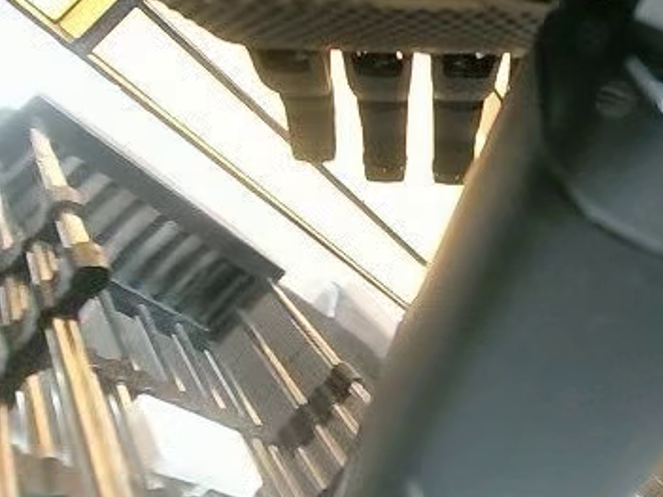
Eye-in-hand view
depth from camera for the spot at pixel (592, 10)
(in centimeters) 4.6 cm
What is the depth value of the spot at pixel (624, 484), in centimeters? 6.0 cm
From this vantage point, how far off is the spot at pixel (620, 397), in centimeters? 5.4 cm
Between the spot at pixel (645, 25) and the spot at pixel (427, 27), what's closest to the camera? The spot at pixel (645, 25)
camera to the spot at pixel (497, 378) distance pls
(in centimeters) 5.9 cm
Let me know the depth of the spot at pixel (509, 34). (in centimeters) 7.2 cm
